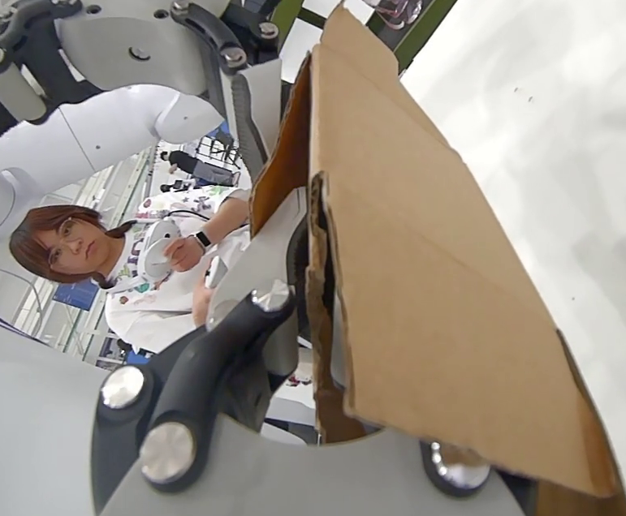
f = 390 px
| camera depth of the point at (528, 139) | 10.9 inches |
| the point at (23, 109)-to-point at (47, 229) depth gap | 30.8 inches |
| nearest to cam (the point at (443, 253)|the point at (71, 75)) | The point at (443, 253) |
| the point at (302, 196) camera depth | 4.4 inches |
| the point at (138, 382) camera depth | 3.1 inches |
